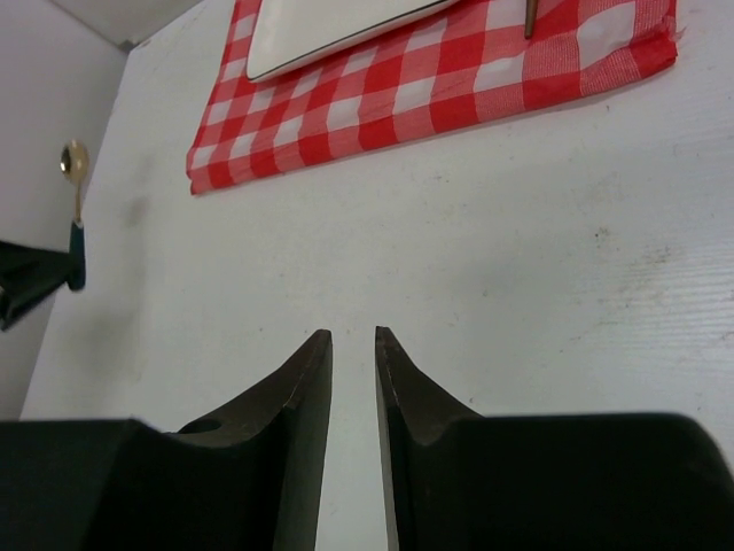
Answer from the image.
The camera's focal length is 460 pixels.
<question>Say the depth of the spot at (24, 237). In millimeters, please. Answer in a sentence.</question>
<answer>The camera is separated from the spot at (24, 237) by 685 mm.</answer>
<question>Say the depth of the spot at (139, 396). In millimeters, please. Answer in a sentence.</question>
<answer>The camera is separated from the spot at (139, 396) by 459 mm.</answer>
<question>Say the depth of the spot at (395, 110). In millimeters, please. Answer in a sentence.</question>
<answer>The camera is separated from the spot at (395, 110) by 336 mm.</answer>
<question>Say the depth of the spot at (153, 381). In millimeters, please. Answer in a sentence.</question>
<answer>The camera is separated from the spot at (153, 381) by 454 mm.</answer>
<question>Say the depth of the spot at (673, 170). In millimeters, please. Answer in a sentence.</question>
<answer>The camera is separated from the spot at (673, 170) by 236 mm.</answer>
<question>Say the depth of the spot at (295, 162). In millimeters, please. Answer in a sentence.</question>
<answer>The camera is separated from the spot at (295, 162) by 404 mm.</answer>
